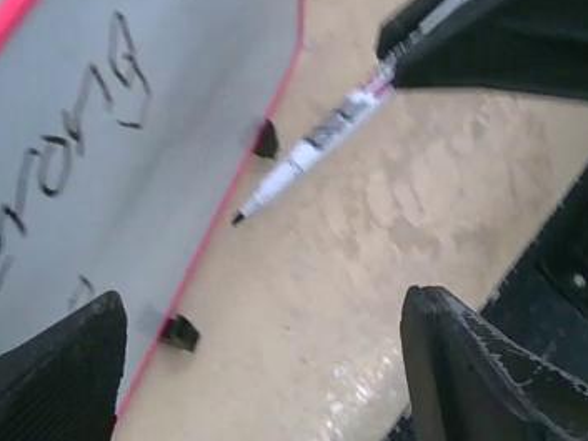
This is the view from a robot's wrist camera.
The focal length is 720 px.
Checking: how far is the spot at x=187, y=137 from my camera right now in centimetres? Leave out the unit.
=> 35.7
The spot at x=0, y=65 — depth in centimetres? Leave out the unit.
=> 19.3
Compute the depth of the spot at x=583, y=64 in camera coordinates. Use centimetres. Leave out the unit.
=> 23.0
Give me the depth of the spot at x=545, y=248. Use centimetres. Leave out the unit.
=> 58.7
